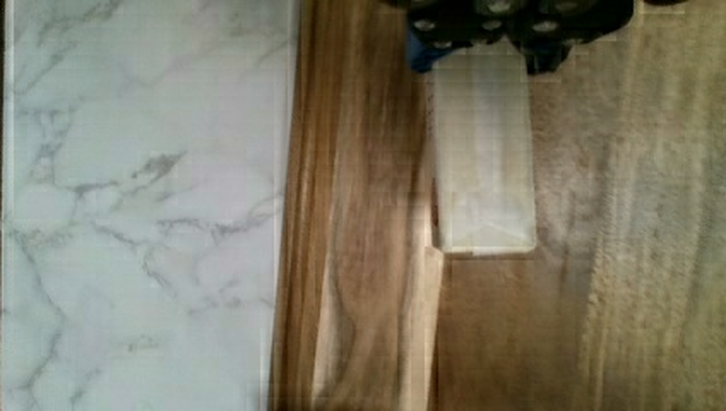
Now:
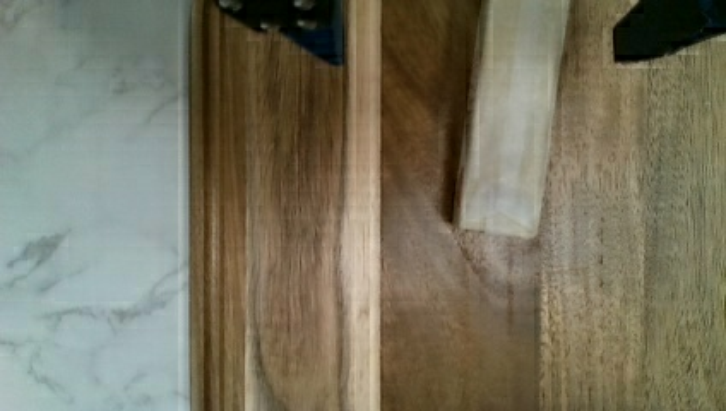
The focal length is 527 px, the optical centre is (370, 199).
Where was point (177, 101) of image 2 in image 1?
[286, 47]
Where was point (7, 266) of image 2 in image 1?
[132, 176]
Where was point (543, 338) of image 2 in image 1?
[591, 297]
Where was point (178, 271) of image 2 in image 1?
[274, 197]
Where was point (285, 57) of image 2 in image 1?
[383, 16]
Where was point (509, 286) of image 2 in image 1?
[566, 247]
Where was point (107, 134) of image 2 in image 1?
[222, 72]
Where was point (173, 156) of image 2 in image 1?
[277, 97]
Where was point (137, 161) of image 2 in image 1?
[246, 99]
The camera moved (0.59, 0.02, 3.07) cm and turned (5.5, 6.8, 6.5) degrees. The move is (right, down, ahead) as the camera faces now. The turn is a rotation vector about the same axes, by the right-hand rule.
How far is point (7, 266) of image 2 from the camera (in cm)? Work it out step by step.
Same point in image 1: (132, 176)
Lens distortion: small
With the camera's turn undone = (132, 176) rotated by (-5.5, -6.8, -6.5) degrees = (53, 259)
Shift in x = 53 - 7 = 46 px
Pixels from centre = 53 - 370 = -317 px
Depth = (focal length * move right - pixels from centre * move ahead) / shift = (527 * 0.59 - (-317) * 3.07) / 46 = (310.93 - (-973.19)) / 46 = 1284.12 / 46 = 27.9 cm
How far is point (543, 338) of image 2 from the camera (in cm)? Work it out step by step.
Same point in image 1: (591, 297)
Lens distortion: small
With the camera's turn undone = (591, 297) rotated by (-5.5, -6.8, -6.5) degrees = (536, 323)
Shift in y = 323 - 338 = -15 px
Pixels from centre = 323 - 199 = 124 px
Depth = (focal length * move down - pixels from centre * move ahead) / shift = (527 * 0.02 - 124 * 3.07) / (-15) = (10.54 - 380.68) / (-15) = -370.14 / (-15) = 24.7 cm
